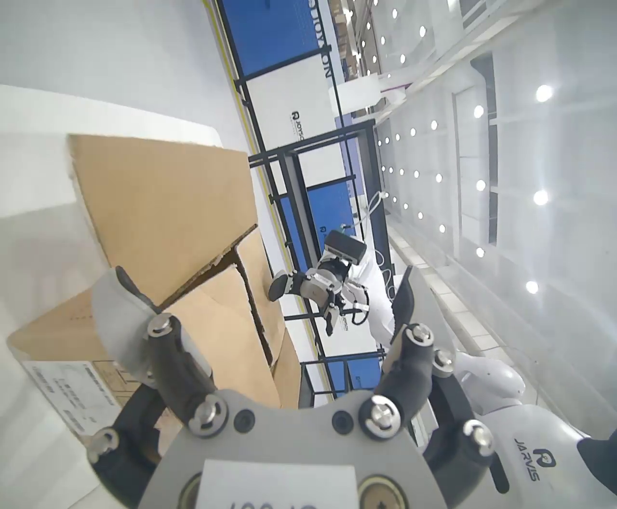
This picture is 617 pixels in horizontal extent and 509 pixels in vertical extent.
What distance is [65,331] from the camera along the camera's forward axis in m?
0.173

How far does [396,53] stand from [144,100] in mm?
5644

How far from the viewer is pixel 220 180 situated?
27.6 cm

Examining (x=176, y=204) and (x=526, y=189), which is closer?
(x=176, y=204)

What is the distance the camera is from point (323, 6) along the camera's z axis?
232.7 cm

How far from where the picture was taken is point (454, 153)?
4525 mm

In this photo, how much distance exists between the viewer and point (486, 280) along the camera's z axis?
458.2 centimetres

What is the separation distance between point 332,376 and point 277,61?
4.054 meters

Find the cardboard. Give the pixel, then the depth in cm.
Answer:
(168,216), 18.4 cm

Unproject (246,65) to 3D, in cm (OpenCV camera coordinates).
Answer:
(-55.9, -224.3, 258.4)

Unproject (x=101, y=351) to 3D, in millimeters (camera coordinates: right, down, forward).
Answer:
(-146, 70, 167)

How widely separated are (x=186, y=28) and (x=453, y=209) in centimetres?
544.2

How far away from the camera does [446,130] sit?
4.560 m

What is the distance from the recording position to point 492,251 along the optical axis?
4.347 meters

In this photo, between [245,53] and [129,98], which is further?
[245,53]

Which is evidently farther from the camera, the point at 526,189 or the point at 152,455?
the point at 526,189

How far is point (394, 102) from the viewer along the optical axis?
15.144ft

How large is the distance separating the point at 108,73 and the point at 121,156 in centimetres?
153.9
